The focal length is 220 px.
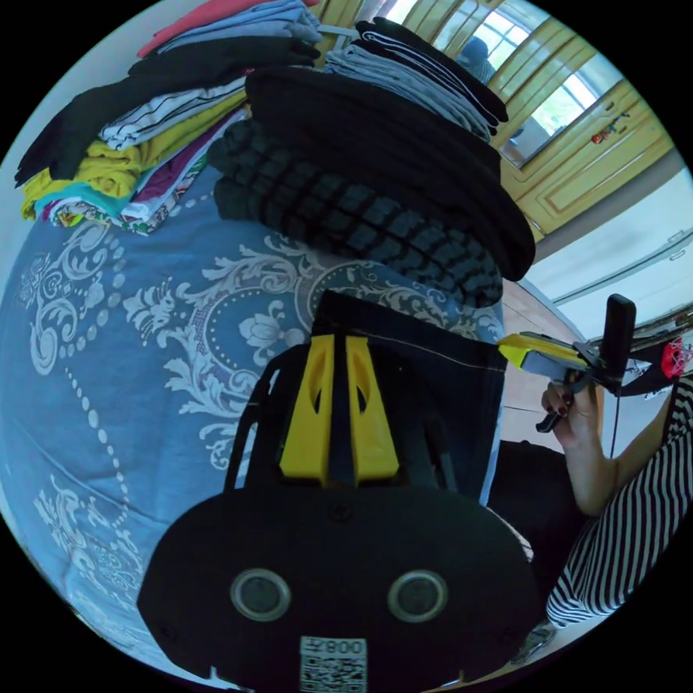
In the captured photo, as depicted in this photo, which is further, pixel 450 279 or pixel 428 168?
pixel 450 279

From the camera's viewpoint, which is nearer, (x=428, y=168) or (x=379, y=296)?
(x=428, y=168)

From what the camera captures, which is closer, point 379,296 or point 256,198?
point 256,198

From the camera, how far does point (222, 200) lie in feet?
0.861

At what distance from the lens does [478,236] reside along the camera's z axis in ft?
0.948

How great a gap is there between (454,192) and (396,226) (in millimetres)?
105

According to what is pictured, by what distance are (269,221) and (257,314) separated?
14.0 cm

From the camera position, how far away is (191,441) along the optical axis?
0.760 ft

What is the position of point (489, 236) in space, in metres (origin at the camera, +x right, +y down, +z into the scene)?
(0.233, -0.177, 0.284)

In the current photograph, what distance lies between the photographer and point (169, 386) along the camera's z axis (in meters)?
0.235

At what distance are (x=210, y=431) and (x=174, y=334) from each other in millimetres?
143

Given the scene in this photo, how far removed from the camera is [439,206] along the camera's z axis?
26.3 cm

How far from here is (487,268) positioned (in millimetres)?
310

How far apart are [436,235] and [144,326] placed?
1.497 ft

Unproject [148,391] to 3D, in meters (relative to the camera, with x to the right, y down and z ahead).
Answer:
(-0.277, 0.063, 0.224)

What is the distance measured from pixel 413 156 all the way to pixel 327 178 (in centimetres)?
12.1

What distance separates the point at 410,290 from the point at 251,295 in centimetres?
26.4

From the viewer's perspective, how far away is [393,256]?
30.7 centimetres

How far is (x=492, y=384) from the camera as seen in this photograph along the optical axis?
0.367 m

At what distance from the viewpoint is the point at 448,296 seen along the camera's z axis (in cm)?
39.1

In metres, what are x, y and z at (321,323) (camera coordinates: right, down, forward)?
(-0.035, -0.033, 0.307)
